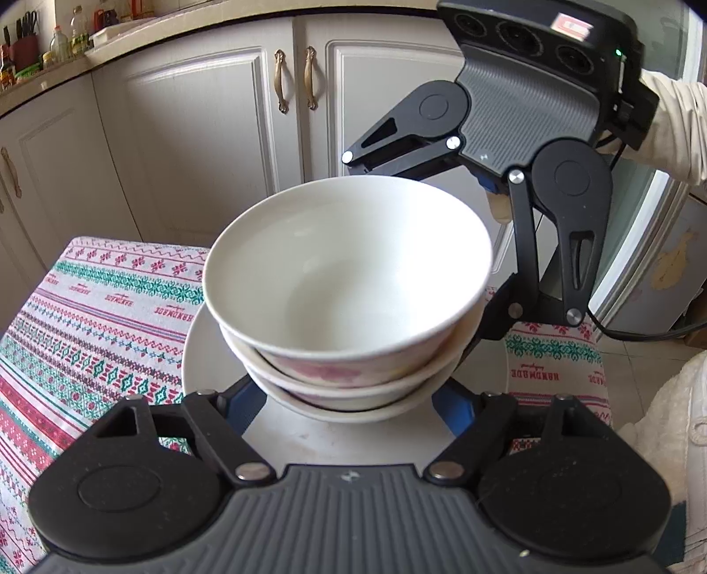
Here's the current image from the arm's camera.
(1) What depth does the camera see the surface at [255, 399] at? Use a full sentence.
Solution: From the viewpoint of this photo, the surface at [255, 399] is 128 millimetres away.
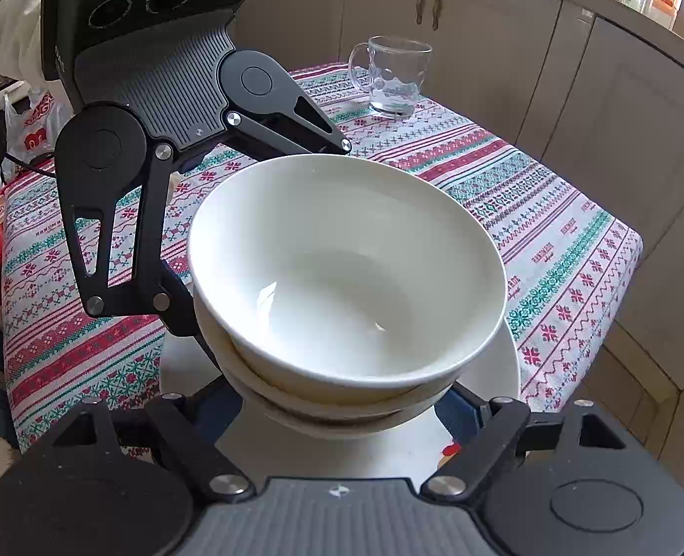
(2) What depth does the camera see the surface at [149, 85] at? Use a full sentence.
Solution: From the viewpoint of this photo, the surface at [149, 85] is 134 millimetres away.
